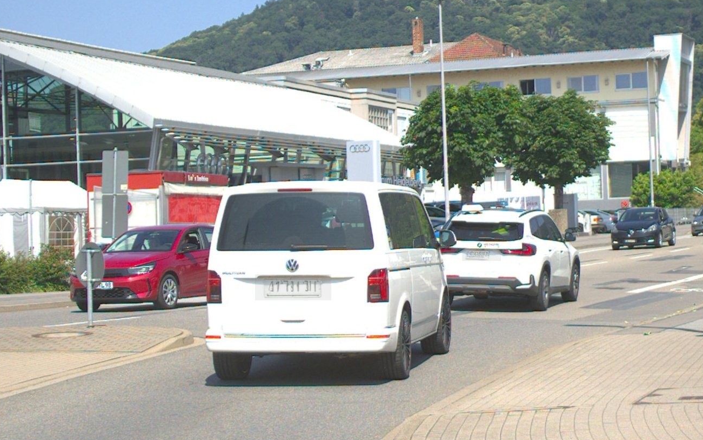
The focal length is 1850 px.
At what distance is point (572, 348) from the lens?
21.8m

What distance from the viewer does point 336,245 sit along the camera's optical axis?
17104 millimetres

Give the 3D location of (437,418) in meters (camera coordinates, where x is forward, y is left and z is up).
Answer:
(15.22, -0.71, -1.62)

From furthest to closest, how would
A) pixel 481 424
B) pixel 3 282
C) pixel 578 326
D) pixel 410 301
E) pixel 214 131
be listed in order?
pixel 214 131 > pixel 3 282 > pixel 578 326 > pixel 410 301 > pixel 481 424

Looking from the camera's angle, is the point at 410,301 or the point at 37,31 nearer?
the point at 410,301

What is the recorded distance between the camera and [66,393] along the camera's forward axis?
58.6 feet

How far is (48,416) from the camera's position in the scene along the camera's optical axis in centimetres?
1612

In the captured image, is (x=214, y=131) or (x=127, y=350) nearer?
(x=127, y=350)

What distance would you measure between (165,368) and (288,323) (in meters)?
3.20

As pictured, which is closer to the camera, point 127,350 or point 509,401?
point 509,401

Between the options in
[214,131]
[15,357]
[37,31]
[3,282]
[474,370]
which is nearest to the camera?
[474,370]

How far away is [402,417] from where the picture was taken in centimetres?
1548

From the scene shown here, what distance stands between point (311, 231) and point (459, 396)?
207cm

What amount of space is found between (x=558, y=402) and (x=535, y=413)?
0.63 m

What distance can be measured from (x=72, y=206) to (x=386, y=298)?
38.3m

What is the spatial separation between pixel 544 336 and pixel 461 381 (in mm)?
6074

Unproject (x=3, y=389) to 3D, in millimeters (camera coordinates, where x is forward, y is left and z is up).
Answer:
(18168, 3402, -1645)

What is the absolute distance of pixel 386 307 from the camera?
1720 centimetres

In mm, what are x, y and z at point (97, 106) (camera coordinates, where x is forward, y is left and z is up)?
(66194, 9027, 3984)

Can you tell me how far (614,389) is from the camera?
16.5 meters

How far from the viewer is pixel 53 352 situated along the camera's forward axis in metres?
21.9

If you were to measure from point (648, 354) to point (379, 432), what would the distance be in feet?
22.1

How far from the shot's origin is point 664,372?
17842mm
